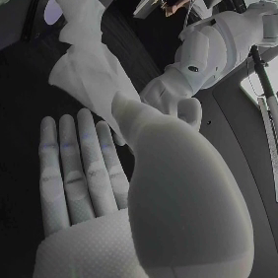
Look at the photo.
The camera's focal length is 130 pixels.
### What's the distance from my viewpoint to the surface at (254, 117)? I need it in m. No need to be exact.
1.35 m from the camera.

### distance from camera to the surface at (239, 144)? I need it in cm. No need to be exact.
Depth: 142 cm.

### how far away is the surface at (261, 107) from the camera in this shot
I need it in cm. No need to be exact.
43 cm.

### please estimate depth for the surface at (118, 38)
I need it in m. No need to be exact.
Maybe 1.46 m.

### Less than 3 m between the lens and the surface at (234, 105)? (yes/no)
Yes

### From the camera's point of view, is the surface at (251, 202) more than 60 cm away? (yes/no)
Yes

